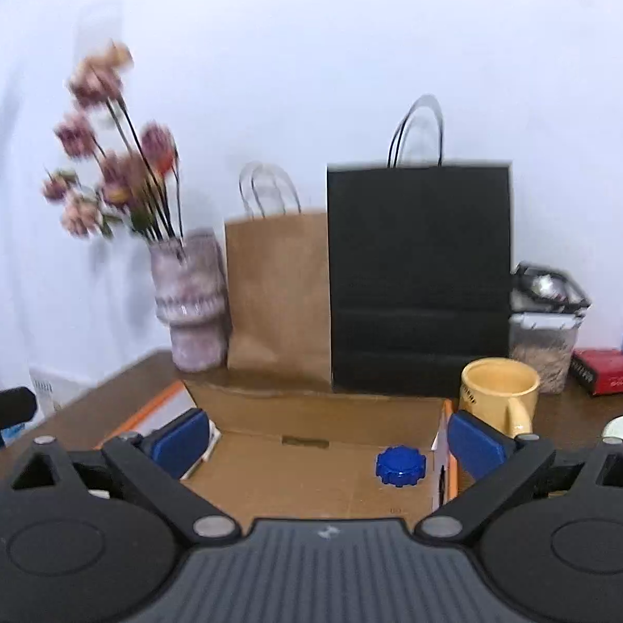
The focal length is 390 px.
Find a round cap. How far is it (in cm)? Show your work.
Location: (400, 465)
Edges: (374, 466), (427, 466)
Size in the image = 427 - 374 = 53 px
Real size ~ 5.5 cm
Distance = focal length * real size / size in the image = 390 * 5.5 / 53 = 40.5 cm
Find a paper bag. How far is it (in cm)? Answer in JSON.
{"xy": [277, 301], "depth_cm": 63.3}
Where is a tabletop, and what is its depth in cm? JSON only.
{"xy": [574, 414], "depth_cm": 44.8}
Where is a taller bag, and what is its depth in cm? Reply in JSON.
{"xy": [421, 278], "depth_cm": 51.0}
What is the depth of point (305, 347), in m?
0.62
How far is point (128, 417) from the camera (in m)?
0.52
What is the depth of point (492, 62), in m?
0.47
